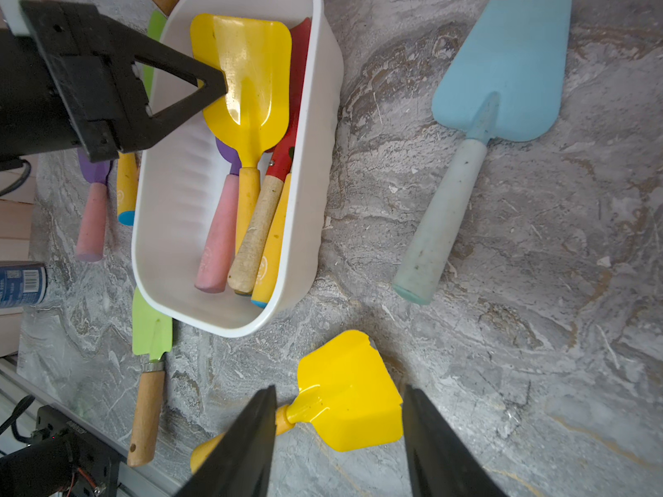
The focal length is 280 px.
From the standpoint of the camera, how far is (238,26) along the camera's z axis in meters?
0.202

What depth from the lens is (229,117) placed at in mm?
221

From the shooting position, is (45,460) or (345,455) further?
(45,460)

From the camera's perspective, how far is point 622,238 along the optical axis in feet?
0.491

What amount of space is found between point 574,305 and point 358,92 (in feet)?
0.677

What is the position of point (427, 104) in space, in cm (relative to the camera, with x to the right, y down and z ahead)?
(7.2, -10.0, 20.3)

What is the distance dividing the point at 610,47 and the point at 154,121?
275 millimetres

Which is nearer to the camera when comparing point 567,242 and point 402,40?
point 567,242

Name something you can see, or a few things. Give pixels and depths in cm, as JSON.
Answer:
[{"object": "loose yellow shovel", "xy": [347, 409], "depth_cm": 21.4}, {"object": "blue trowel", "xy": [507, 73], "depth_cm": 17.4}]

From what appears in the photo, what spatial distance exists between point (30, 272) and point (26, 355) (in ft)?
0.473

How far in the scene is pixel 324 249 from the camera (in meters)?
0.237

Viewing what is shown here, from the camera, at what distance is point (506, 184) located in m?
0.177

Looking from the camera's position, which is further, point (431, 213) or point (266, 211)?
point (266, 211)

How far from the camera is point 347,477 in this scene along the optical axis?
218 millimetres

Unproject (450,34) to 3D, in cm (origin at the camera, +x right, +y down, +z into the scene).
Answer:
(8.7, -14.6, 19.8)

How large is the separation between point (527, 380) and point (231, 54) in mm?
291

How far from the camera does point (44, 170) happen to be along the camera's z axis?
0.490m

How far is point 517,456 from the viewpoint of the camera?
16.8 centimetres
